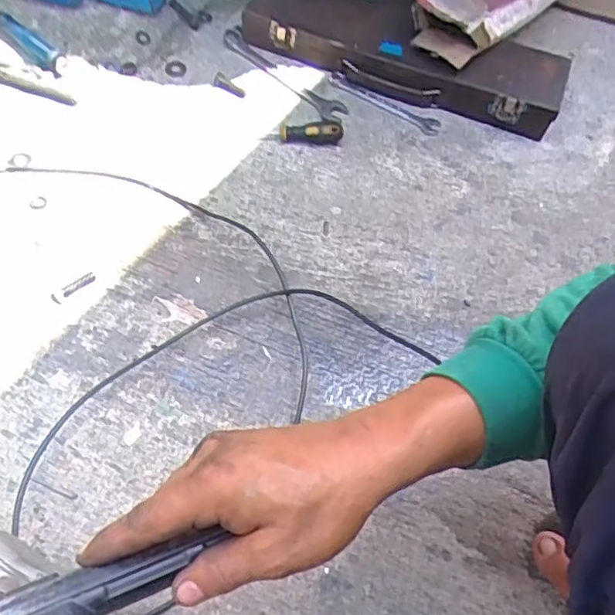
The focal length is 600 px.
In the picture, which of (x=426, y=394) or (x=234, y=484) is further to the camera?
(x=426, y=394)

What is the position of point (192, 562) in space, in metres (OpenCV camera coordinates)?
(-0.059, 0.131, 0.311)

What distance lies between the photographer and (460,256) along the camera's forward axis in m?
0.70

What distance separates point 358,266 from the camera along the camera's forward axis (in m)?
0.68

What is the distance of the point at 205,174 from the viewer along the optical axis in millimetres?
745

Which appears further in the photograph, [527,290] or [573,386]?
[527,290]

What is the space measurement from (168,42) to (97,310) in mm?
452

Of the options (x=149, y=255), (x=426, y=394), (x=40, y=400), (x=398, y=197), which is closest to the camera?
(x=426, y=394)

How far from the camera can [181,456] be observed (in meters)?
0.56

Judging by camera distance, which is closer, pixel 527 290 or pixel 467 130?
pixel 527 290

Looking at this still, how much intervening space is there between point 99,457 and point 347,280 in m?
0.31

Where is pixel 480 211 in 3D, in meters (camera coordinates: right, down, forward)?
(0.213, -0.119, 0.744)

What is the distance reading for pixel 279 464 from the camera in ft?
0.98

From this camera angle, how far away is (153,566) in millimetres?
314

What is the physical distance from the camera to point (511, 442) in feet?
1.08

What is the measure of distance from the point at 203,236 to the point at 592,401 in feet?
1.75

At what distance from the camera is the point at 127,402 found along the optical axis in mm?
582

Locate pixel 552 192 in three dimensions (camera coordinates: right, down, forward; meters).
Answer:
(0.309, -0.144, 0.759)

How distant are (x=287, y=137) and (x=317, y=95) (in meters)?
0.12

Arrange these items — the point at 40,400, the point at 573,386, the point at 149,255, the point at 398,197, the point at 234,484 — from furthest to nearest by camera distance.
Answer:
the point at 398,197 → the point at 149,255 → the point at 40,400 → the point at 234,484 → the point at 573,386

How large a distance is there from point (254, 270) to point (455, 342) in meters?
0.23

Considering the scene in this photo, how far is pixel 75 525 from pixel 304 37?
692 mm

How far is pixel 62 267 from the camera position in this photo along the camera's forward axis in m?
0.65
